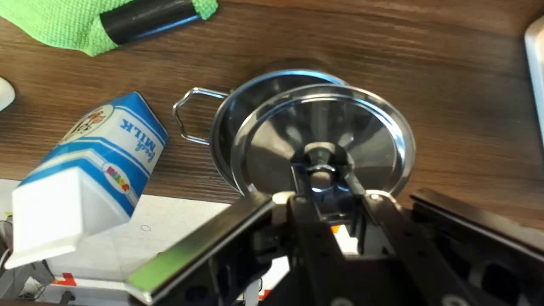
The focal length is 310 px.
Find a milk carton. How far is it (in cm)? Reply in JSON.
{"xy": [96, 163], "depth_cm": 15.2}
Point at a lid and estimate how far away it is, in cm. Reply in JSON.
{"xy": [321, 128], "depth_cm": 17.3}
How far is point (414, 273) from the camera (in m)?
0.078
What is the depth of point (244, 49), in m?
0.194
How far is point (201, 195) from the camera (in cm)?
27.1
